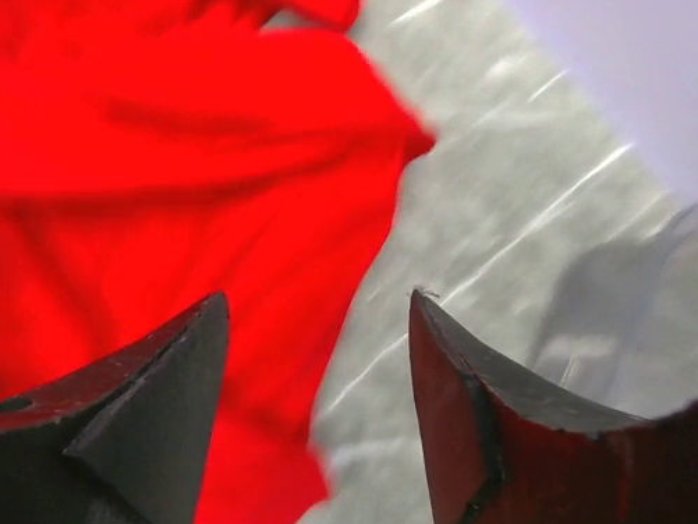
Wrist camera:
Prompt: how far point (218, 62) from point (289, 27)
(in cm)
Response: ~5.8 centimeters

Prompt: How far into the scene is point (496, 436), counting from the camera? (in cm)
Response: ~6.9 centimeters

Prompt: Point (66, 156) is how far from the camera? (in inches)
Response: ~8.9 inches

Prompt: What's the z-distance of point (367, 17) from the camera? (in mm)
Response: ~295 millimeters

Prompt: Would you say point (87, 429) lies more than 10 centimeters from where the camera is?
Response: nope

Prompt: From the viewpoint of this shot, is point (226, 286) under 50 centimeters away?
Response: yep

